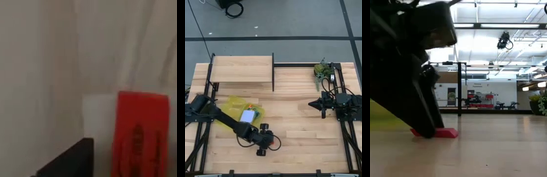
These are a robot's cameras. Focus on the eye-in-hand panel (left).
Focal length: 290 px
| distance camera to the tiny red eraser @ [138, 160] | 11 centimetres. |
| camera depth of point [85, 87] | 12 centimetres. |
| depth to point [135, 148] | 11 centimetres. |
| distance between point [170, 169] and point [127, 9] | 7 centimetres. |
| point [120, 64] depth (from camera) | 13 centimetres. |
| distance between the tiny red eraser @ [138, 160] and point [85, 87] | 4 centimetres. |
